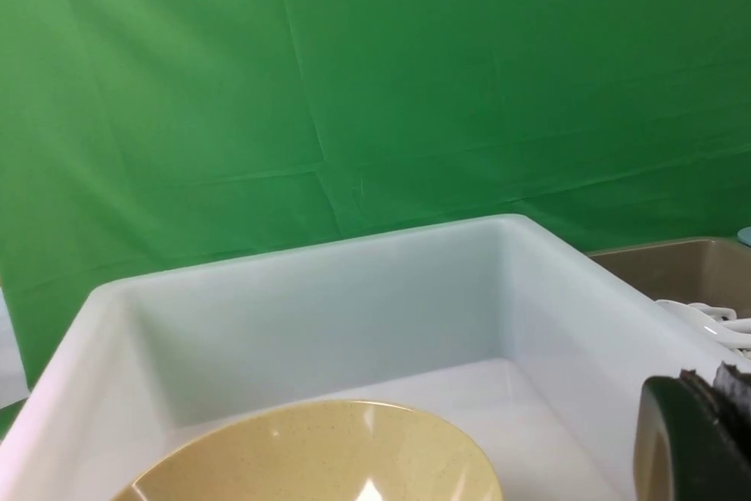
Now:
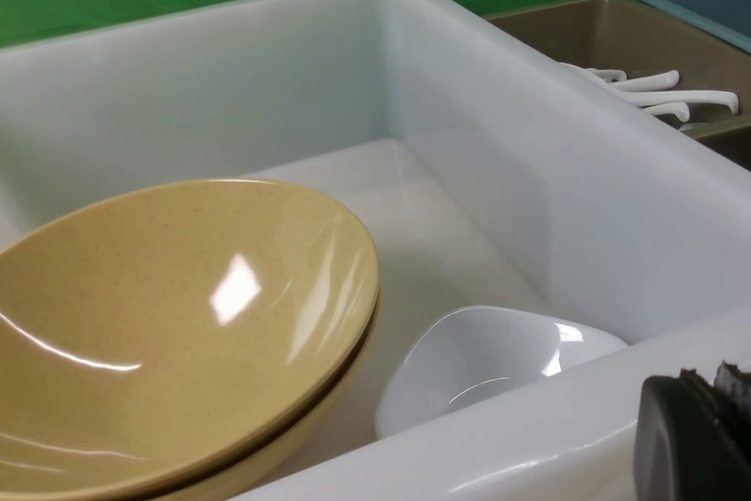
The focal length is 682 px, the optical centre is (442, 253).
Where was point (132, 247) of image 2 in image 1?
[273, 460]
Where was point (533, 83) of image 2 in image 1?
[652, 332]
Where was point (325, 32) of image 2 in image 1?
[451, 263]
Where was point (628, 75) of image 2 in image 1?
[738, 314]
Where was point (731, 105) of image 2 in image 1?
out of view
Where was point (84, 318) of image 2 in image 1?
out of view
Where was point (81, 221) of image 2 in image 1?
[233, 433]
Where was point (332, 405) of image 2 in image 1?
out of view
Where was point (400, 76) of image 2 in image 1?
[516, 304]
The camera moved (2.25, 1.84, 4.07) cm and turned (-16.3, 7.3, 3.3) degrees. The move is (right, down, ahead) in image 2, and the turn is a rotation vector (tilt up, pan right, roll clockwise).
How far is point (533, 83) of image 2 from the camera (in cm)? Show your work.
Match in image 1: (652, 332)
Lens distortion: small
Without the rotation = (652, 332) rotated by (16.3, -7.3, -3.3) degrees = (560, 127)
Disparity in y = 127 - 83 = 44 px
Pixels from centre = 127 - 253 = -126 px
Depth = (focal length · move down - pixels from centre · move ahead) / disparity = (682 · 1.84 - (-126) · 4.07) / 44 = (1254.88 - (-512.82)) / 44 = 1767.7 / 44 = 40.2 cm
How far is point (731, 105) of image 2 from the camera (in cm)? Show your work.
Match in image 1: out of view, so can't triangulate
Depth ≈ 54.9 cm
